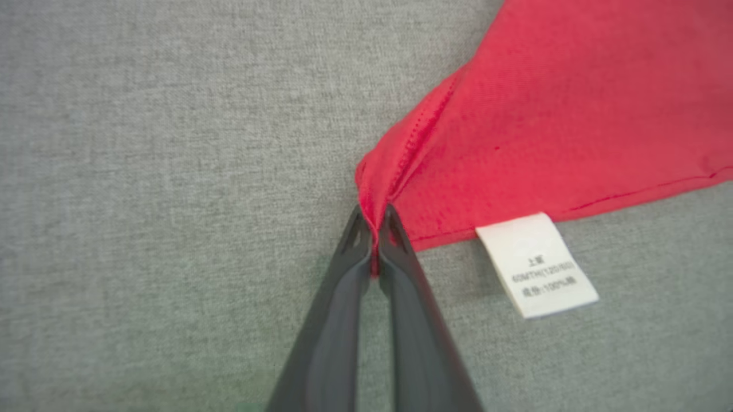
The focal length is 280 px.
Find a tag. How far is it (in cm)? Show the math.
Position in the image: (538, 265)
Edge pixels: (508, 221), (563, 311)
Size in the image = √((563 - 508)² + (311 - 221)²) = 105 px
True size ≈ 3.5 cm
Distance from the camera = focal length · true size / size in the image = 280 · 3.5 / 105 = 9.3 cm
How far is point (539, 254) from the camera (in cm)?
9.3
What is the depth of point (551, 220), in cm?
11.0
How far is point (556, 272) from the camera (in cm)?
8.7
